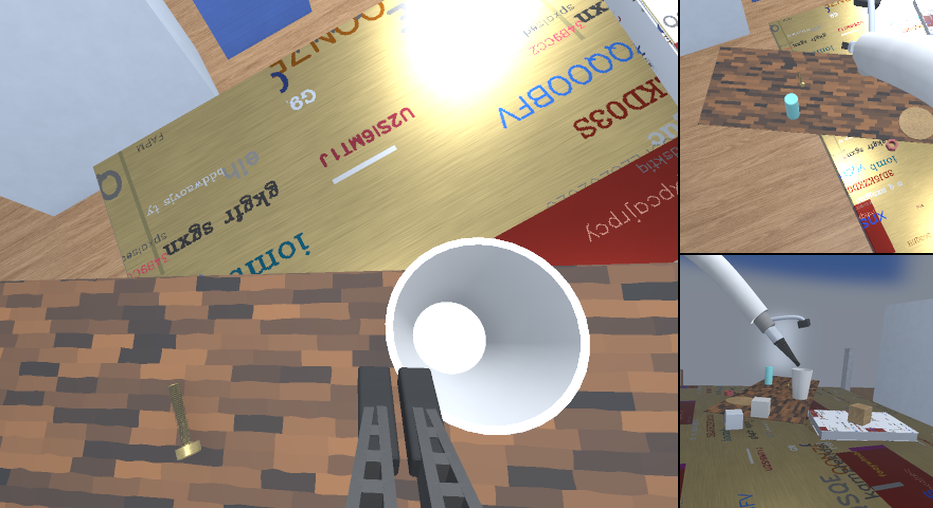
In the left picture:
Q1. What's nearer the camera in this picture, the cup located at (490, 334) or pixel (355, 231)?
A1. the cup located at (490, 334)

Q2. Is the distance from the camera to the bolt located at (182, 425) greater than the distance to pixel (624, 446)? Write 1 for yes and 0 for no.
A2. 1

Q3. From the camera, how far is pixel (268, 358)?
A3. 9.7 in

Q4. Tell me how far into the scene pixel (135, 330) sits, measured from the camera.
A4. 10.6 in

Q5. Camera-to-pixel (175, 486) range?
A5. 9.2 in

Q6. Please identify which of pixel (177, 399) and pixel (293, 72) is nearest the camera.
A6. pixel (177, 399)

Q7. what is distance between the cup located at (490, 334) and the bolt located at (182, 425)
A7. 8.2 in

